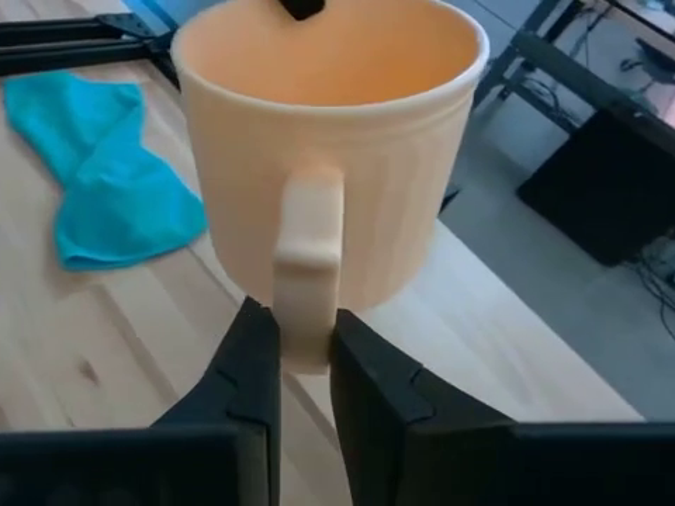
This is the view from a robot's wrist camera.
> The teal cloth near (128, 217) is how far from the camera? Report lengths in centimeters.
43 centimeters
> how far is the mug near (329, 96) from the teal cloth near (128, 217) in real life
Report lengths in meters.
0.30 meters
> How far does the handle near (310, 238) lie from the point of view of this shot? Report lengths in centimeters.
9 centimeters
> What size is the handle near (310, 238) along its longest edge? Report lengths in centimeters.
5 centimeters
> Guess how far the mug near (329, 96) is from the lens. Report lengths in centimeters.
17 centimeters
